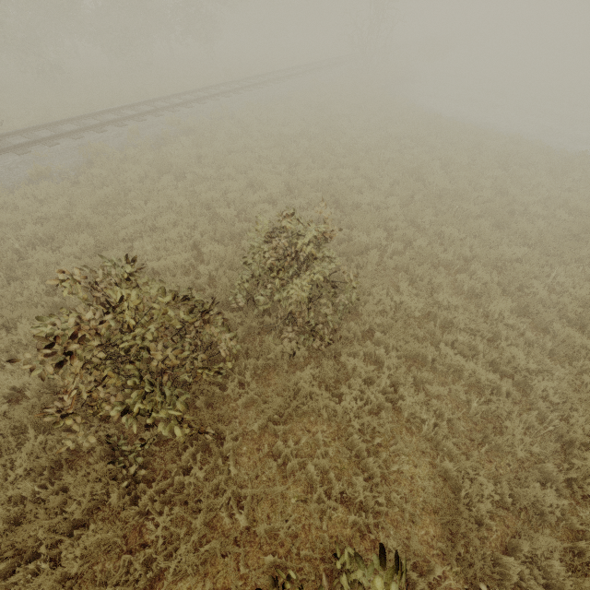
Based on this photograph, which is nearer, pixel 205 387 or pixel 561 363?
pixel 205 387

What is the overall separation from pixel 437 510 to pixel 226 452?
3146mm

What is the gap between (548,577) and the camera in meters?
3.62

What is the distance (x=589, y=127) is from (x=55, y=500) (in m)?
28.9

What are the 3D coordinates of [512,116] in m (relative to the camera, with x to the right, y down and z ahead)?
(14.30, -11.75, 19.44)

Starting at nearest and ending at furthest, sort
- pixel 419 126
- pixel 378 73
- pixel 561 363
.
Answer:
1. pixel 561 363
2. pixel 419 126
3. pixel 378 73

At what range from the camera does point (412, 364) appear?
5848 mm

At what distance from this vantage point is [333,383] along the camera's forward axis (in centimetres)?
551

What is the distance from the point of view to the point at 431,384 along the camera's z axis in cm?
550

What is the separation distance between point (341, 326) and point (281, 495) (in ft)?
10.5

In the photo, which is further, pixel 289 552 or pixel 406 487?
pixel 406 487

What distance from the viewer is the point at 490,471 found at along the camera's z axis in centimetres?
449

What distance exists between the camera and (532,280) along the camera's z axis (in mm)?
7344

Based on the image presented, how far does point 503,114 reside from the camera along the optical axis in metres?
19.7

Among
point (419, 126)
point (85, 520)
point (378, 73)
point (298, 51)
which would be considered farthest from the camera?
point (298, 51)

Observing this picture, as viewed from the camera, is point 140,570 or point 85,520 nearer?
point 140,570

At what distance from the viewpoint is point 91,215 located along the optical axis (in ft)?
27.0

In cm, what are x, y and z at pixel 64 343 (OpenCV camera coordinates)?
(-255, 54, 327)

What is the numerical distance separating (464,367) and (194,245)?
7.22 meters

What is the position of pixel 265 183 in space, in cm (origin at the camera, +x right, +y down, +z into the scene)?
(-102, -380, 1008)

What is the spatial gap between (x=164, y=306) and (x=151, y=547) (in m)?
3.11

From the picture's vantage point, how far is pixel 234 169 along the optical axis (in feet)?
34.5
